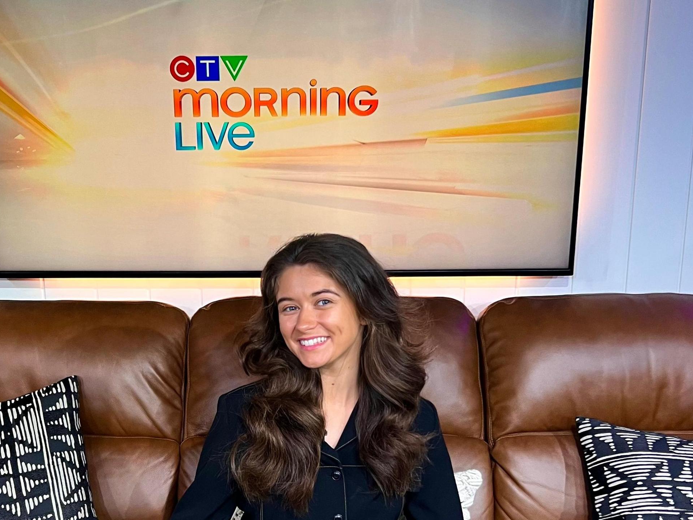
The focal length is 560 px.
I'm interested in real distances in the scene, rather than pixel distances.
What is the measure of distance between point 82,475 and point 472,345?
110 centimetres

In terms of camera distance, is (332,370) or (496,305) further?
(496,305)

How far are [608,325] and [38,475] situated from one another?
153cm

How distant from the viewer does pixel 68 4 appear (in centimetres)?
159

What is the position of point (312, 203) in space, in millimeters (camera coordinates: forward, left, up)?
(1765, 110, 179)

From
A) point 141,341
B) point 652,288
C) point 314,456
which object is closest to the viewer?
point 314,456

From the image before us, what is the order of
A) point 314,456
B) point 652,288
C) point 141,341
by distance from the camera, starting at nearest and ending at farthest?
point 314,456 < point 141,341 < point 652,288

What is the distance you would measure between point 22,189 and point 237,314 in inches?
31.6

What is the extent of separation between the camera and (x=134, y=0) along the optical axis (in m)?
1.60

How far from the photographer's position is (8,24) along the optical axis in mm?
1595

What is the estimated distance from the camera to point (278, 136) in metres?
1.72

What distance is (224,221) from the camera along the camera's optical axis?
69.1 inches

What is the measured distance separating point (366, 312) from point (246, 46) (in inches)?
36.1

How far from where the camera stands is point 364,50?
1.67 m

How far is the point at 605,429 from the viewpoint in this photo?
1485 mm

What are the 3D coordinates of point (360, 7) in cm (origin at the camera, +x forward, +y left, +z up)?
(165, -4, 74)

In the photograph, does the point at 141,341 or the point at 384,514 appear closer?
the point at 384,514

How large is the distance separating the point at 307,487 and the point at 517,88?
1287 mm

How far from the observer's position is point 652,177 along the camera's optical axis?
1.83m

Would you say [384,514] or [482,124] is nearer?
[384,514]

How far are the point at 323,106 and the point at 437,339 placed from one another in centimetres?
77

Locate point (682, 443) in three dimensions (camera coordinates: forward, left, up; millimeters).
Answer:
(1449, -829, -454)

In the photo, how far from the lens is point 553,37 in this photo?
5.61 ft
